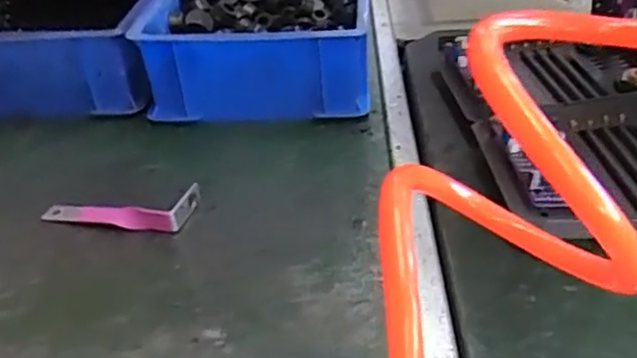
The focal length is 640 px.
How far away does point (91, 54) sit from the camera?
55.4cm

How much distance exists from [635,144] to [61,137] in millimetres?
489

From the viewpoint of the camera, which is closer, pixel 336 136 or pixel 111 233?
pixel 111 233

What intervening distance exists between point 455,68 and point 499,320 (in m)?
0.29

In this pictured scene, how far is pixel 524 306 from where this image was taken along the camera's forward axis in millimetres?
369

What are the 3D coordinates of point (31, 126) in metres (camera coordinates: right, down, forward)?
(-0.251, -0.046, 0.595)

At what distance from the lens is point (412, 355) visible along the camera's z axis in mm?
168

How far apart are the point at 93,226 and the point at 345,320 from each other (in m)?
0.20

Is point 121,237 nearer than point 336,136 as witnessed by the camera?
Yes

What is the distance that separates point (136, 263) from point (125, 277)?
0.042 ft

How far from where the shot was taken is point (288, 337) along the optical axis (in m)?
0.37

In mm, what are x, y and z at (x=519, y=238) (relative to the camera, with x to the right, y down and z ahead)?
(64, 19, 200)

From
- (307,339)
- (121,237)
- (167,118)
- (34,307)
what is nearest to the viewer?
(307,339)

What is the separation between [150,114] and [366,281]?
10.70 inches

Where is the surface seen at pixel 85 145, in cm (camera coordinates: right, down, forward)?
(-19.6, -2.8, 56.6)

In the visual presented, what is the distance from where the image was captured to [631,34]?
0.574 feet

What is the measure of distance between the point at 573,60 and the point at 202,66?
361 mm

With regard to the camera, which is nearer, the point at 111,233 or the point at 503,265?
the point at 503,265

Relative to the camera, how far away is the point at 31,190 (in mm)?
520

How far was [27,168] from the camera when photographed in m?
0.55

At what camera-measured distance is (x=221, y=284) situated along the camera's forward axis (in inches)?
16.34

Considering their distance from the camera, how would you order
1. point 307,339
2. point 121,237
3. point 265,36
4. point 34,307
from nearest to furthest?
1. point 307,339
2. point 34,307
3. point 121,237
4. point 265,36

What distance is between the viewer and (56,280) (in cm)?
43.4
